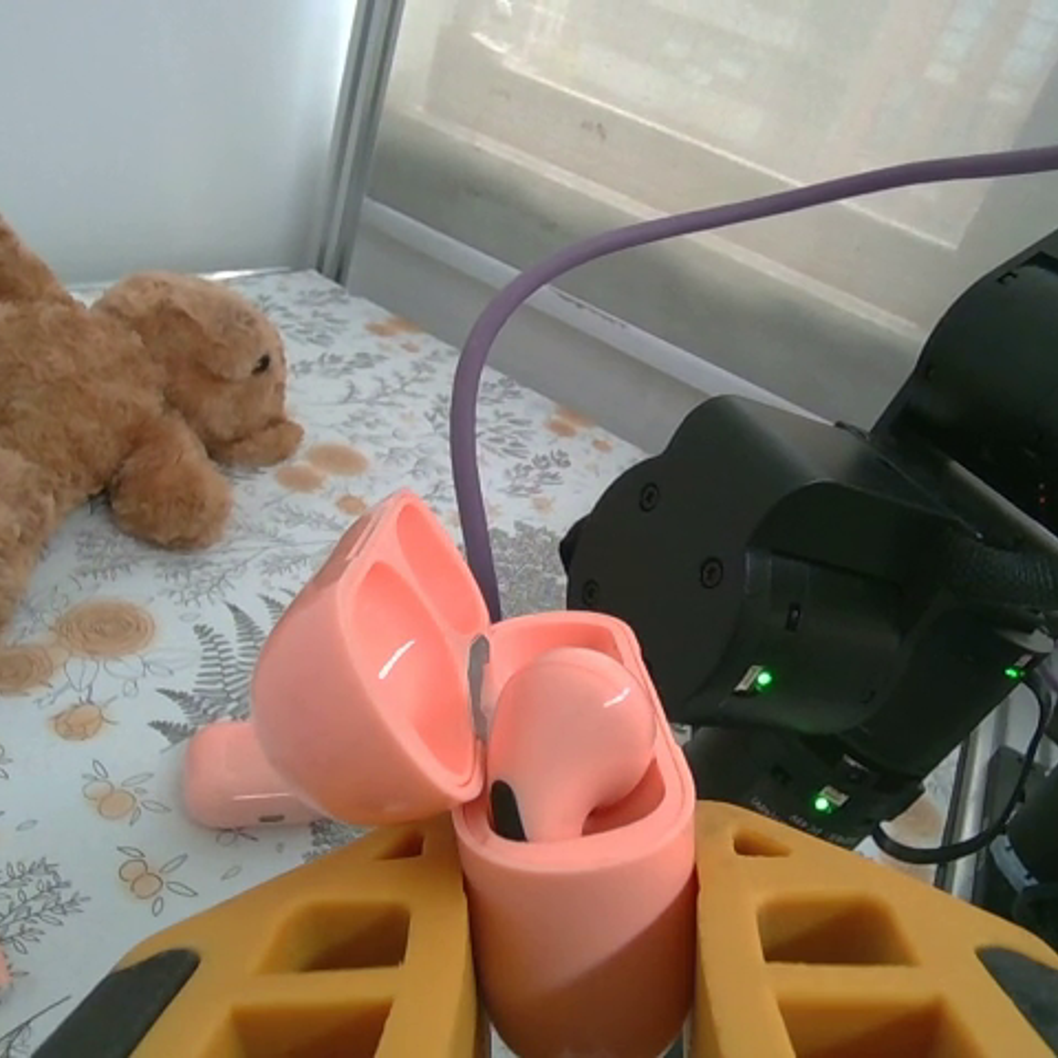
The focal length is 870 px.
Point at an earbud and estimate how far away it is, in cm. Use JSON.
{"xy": [569, 750], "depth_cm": 7.2}
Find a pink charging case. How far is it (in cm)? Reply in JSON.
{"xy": [364, 721], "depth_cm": 6.7}
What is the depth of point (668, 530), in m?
0.18
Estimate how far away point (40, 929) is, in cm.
27.3
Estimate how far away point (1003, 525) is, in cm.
21.1
